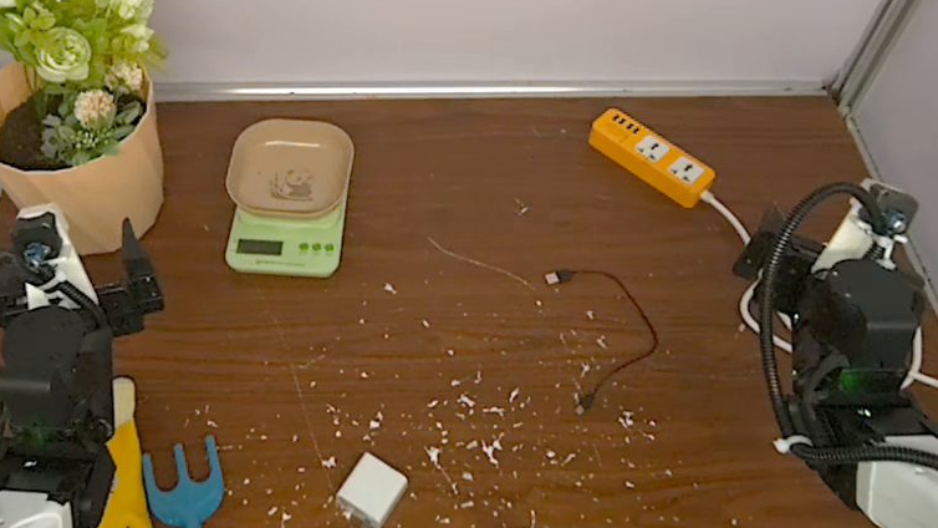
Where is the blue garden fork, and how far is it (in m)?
(185, 498), 0.872 m
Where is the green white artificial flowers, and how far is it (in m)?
(83, 44), 0.914 m
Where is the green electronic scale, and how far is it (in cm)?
(261, 244), 106.3 cm
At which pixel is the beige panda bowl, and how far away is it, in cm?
(278, 168), 110.3 cm
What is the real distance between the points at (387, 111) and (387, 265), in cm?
26.2
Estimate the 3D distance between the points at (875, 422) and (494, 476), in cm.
37.0
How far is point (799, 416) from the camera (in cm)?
66.7
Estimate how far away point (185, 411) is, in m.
0.94
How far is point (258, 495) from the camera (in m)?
0.89
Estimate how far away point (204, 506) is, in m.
0.87
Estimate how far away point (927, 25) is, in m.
1.13
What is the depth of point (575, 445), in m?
0.92
